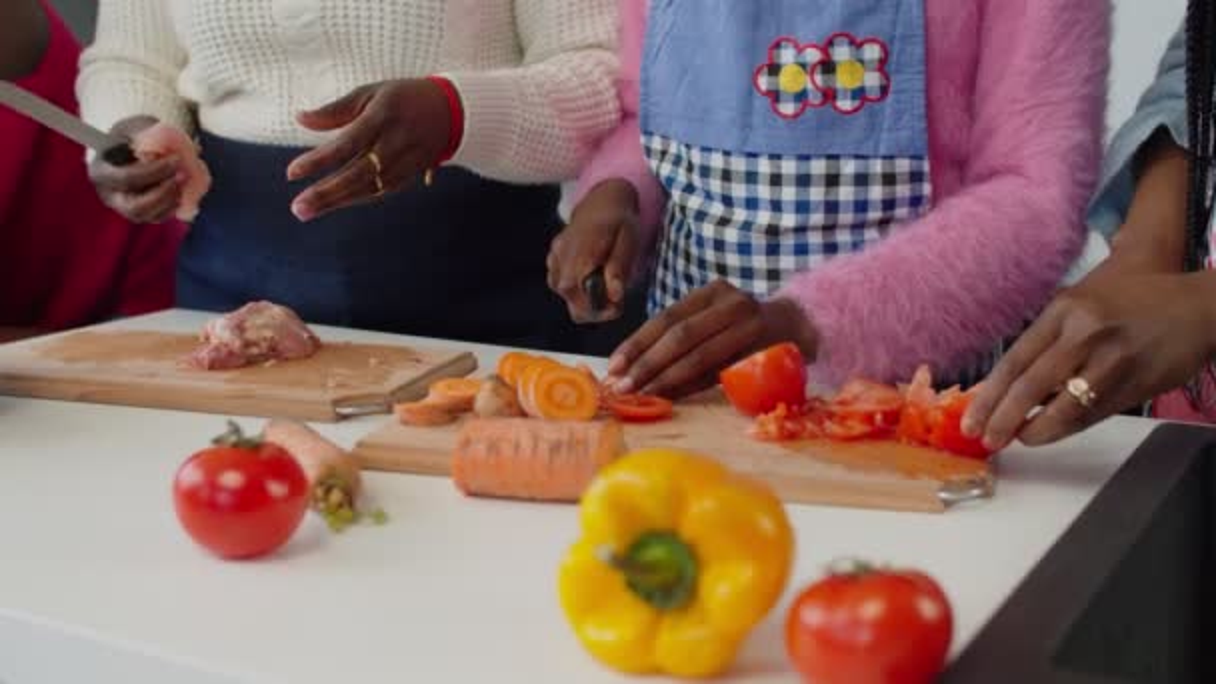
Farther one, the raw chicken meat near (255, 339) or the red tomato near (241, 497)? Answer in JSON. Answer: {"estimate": "raw chicken meat"}
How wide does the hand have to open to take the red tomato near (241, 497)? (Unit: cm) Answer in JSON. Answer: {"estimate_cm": 6.4}
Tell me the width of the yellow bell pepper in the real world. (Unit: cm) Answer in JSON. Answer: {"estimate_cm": 9.1}
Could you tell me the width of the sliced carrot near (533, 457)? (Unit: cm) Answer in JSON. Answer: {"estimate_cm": 4.1}
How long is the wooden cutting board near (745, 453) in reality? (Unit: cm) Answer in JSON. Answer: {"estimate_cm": 34.2}
